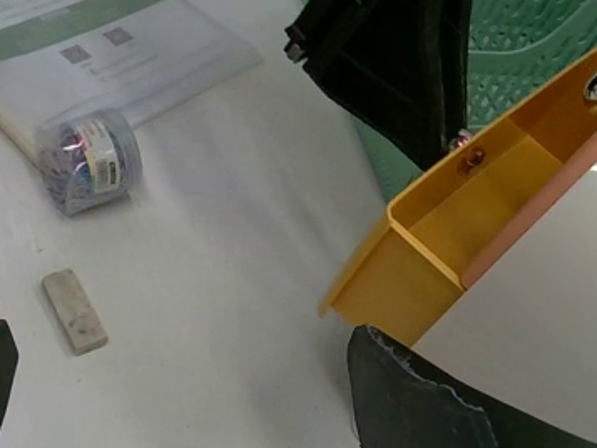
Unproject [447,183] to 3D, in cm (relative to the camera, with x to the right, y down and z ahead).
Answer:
(7.3, -2.0, 34.2)

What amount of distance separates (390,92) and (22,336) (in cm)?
24.7

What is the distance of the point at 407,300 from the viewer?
0.280 m

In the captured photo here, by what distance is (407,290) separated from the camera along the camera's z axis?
0.277 m

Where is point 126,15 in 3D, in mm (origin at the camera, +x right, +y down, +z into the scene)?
(-154, -185, 580)

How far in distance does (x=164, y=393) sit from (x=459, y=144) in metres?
0.212

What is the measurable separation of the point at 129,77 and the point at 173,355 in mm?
252

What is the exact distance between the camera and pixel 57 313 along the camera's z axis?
37.4 cm

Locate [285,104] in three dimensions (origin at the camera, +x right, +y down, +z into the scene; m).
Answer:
(-0.013, -0.101, 0.568)

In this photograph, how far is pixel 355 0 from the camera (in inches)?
12.48

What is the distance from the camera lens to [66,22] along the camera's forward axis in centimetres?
55.2

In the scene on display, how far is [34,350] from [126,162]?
133mm

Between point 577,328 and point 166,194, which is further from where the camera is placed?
point 166,194

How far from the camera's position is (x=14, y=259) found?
39.7 cm

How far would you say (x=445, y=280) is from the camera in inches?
10.35

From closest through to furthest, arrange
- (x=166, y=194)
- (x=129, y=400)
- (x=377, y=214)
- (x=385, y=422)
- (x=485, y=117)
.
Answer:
1. (x=385, y=422)
2. (x=129, y=400)
3. (x=166, y=194)
4. (x=377, y=214)
5. (x=485, y=117)

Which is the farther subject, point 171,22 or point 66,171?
point 171,22

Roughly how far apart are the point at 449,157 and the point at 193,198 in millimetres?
215

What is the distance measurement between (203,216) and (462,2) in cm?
21.9

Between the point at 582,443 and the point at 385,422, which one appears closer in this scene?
the point at 582,443

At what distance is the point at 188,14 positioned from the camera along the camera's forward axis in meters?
0.608

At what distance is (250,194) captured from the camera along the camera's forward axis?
0.491 metres

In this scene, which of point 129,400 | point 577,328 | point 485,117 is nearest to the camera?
point 577,328
